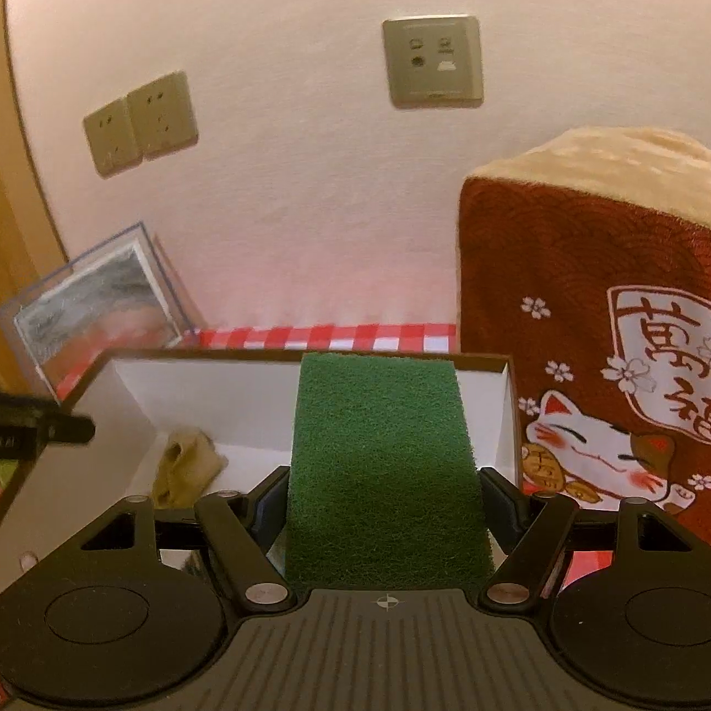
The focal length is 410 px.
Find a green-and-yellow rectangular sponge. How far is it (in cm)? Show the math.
Position in the image: (386, 481)
Edge pixels: (290, 470), (476, 474)
Span in the image = √((476 − 290)² + (474 − 470)²) = 186 px
Real span ≈ 5.8 cm
Distance from the camera = focal length × real span ÷ span in the image = 410 × 5.8 ÷ 186 = 12.8 cm
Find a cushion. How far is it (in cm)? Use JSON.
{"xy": [634, 302], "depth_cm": 16.8}
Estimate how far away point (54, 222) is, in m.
0.441
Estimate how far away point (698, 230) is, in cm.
12.8
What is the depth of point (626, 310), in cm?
17.4
